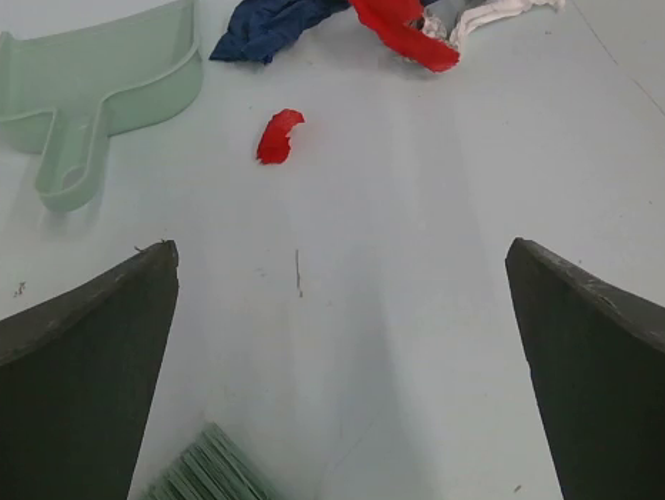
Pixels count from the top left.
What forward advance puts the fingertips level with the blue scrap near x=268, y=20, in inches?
approximately 8.9 inches
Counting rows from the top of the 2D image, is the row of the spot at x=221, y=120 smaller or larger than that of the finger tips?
smaller
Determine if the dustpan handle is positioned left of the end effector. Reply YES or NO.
YES
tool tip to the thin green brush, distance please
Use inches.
approximately 4.9 inches
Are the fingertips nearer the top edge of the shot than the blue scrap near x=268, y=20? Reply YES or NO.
NO
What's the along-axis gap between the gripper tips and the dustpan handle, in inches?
approximately 4.9 inches
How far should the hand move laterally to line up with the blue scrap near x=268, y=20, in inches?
left by 1.9 inches
